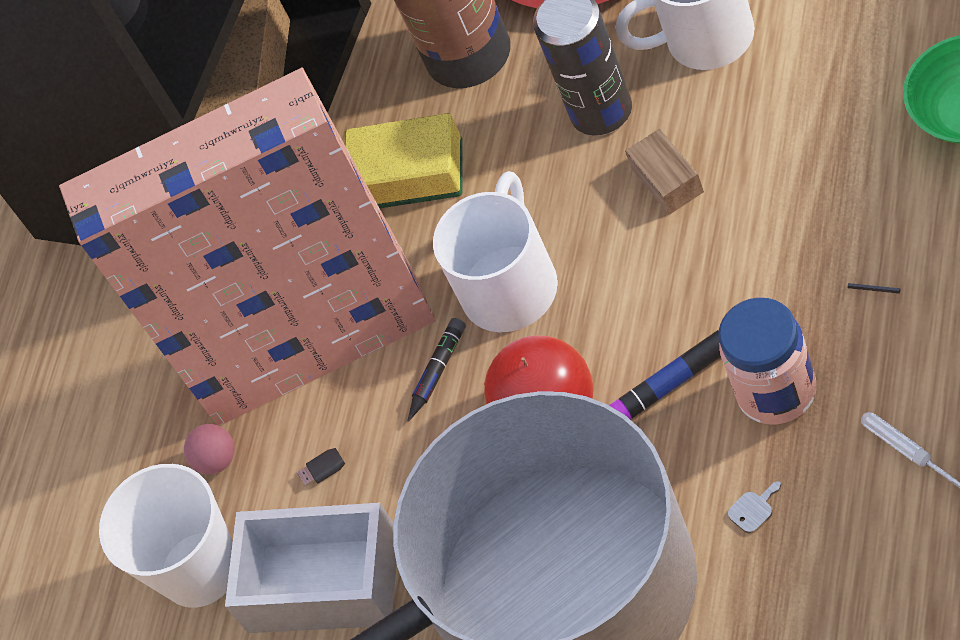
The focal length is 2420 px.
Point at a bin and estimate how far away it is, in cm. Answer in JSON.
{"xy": [312, 568], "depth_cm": 184.4}
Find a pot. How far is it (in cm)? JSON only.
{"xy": [541, 529], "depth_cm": 180.8}
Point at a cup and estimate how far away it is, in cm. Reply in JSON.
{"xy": [167, 533], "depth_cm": 187.3}
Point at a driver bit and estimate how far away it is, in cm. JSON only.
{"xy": [873, 288], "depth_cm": 183.8}
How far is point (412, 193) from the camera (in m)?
1.983
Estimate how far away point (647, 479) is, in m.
1.784
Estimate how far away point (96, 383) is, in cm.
198.9
